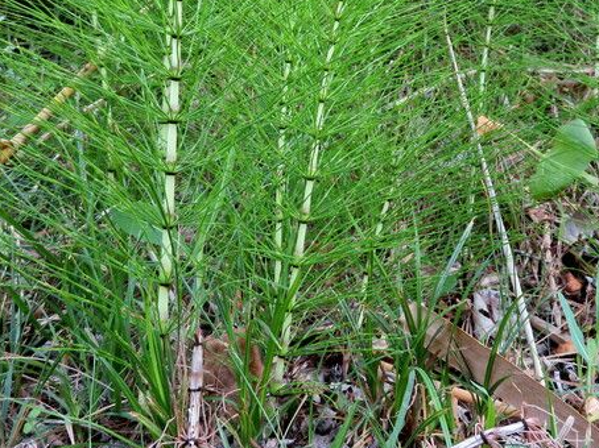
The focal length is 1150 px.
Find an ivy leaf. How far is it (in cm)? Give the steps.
Pixel: (564, 160)
Edge pixels: (537, 199), (587, 125)
Size in the image = sqrt((587 - 537)**2 + (199 - 125)**2) = 89 px
True size ~ 8.5 cm
Distance from the camera = focal length * true size / size in the image = 1150 * 8.5 / 89 = 109.8 cm
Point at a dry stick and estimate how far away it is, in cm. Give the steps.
Pixel: (496, 216)
Edge pixels: (446, 29), (541, 377)
Size in the image = sqrt((541 - 446)**2 + (377 - 29)**2) = 361 px
True size ~ 33.9 cm
Distance from the camera = focal length * true size / size in the image = 1150 * 33.9 / 361 = 108.0 cm
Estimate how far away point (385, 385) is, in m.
1.009
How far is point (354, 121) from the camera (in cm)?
94.1
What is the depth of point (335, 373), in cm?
103.9
